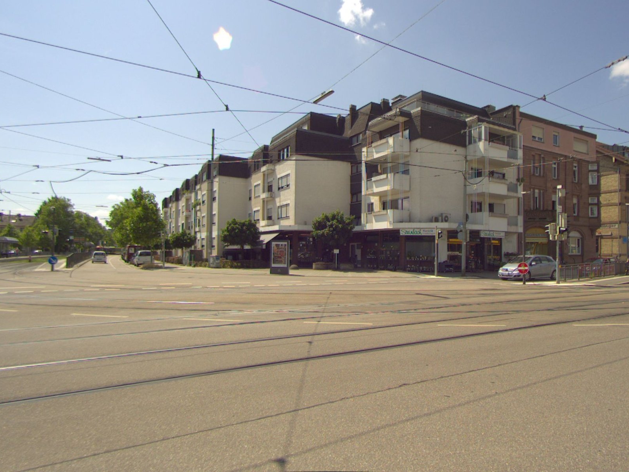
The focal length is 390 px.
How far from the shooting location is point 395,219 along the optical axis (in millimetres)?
29808

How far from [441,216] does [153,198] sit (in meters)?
27.8

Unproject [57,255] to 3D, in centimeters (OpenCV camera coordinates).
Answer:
(-1876, 139, 2922)

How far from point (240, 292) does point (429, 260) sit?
20503 millimetres

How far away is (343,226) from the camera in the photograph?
3107 centimetres

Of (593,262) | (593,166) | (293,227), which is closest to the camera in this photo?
(593,262)

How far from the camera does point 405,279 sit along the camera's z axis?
69.8 ft

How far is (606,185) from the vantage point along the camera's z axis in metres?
45.9

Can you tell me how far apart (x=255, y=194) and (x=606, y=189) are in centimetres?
4239

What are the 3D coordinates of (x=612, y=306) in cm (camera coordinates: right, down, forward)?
(862, 195, 1080)

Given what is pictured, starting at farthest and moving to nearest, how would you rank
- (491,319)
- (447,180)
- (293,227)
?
(293,227) > (447,180) > (491,319)

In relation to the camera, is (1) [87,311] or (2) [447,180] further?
(2) [447,180]

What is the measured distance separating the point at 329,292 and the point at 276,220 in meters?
25.6

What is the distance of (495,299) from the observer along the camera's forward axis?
40.2 feet

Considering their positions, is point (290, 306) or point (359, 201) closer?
point (290, 306)

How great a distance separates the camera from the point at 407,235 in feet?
105

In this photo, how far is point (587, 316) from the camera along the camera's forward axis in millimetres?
9123

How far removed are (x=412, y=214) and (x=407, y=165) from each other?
3.91 metres

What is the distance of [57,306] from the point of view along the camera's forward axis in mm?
10204

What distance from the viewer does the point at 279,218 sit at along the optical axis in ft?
126

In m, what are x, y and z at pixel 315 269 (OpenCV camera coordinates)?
(0.11, 2.38, 28.47)

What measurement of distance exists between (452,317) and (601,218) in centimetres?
4956

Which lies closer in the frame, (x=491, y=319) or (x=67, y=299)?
(x=491, y=319)
